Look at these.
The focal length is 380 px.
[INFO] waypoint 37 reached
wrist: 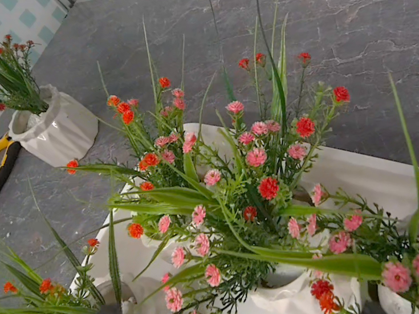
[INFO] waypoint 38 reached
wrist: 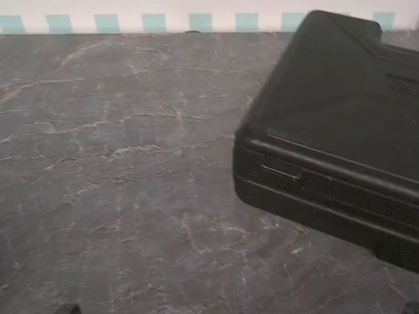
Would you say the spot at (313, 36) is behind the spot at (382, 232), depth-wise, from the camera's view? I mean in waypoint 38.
yes
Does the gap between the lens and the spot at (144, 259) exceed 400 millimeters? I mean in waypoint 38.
no
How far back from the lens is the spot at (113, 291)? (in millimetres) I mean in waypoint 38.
That's 243 millimeters.
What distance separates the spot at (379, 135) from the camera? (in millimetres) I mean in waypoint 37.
It's roughly 345 millimeters from the lens.
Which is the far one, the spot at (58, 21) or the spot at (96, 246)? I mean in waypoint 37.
The spot at (58, 21) is further away.
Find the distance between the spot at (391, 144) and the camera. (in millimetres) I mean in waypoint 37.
Maybe 335 millimeters.
